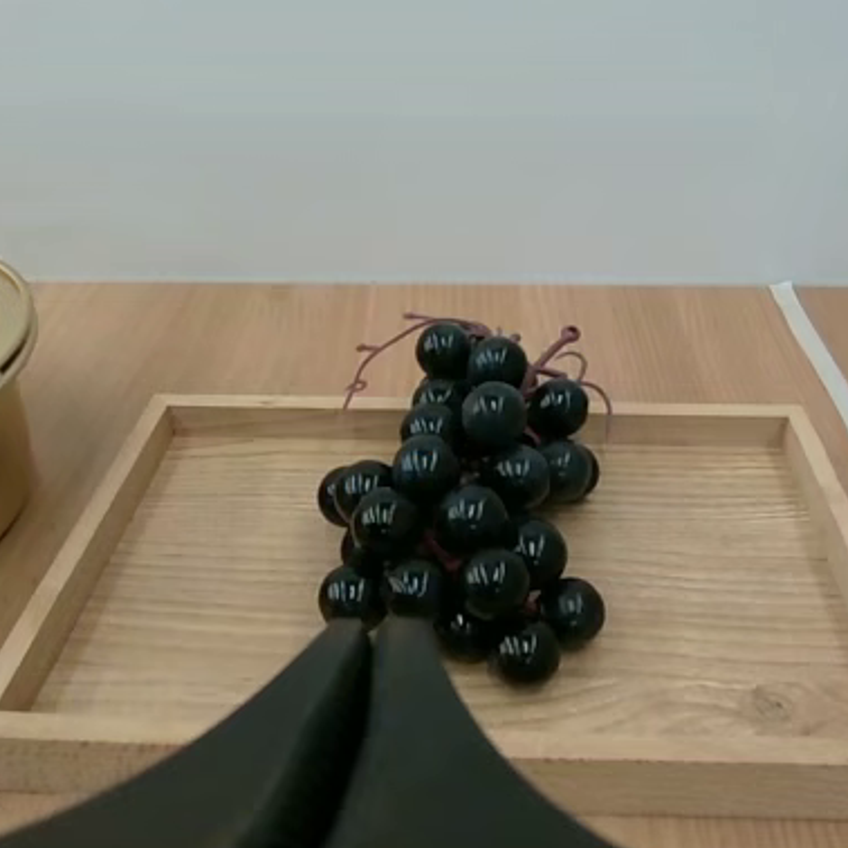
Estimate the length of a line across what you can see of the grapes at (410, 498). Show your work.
Physical size: about 8.8 cm
Endpoints: (317, 497), (577, 500)
Size in pixels = sqrt((577 - 317)^2 + (500 - 497)^2) = 260 px
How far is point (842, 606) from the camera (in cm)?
27.5
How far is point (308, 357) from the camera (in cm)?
41.8
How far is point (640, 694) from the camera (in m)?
0.25
